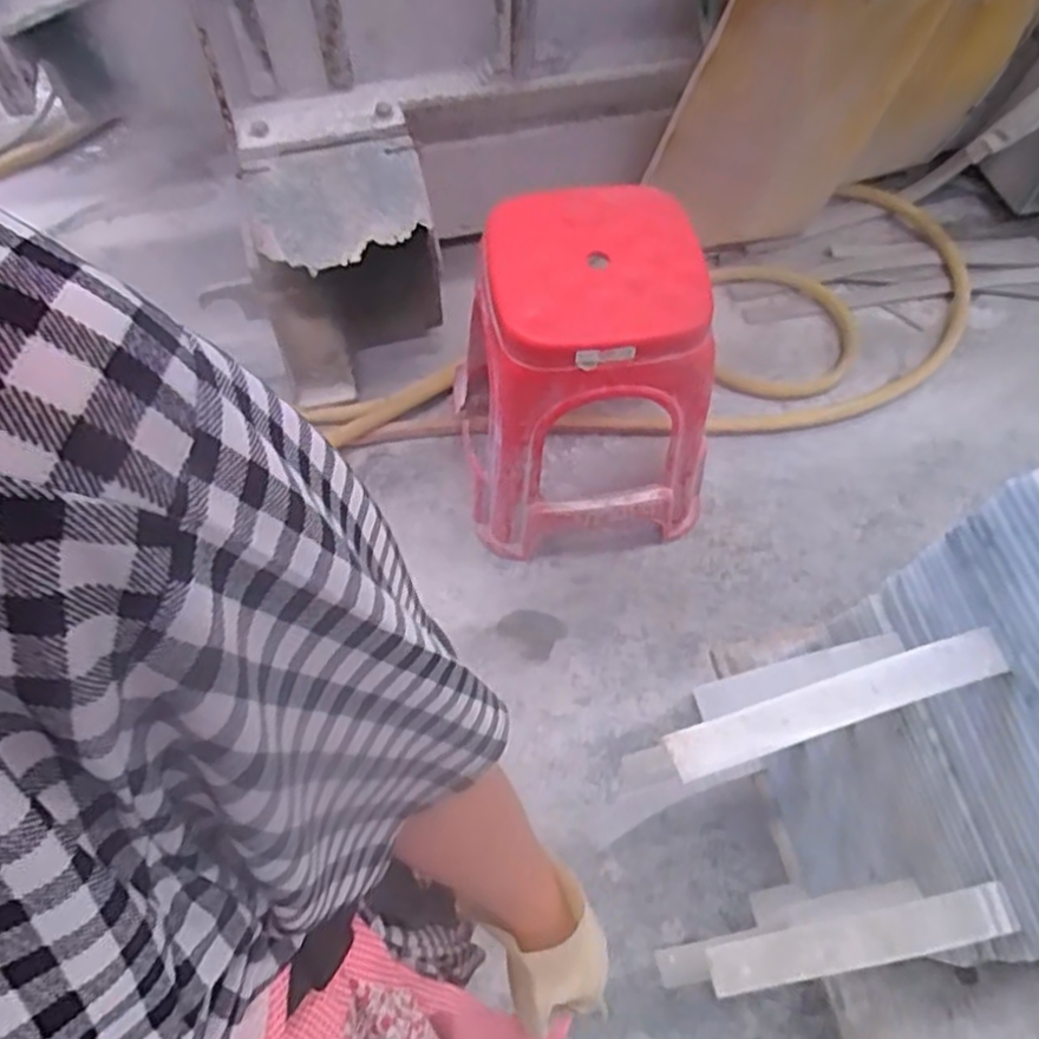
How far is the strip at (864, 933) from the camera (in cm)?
63.2
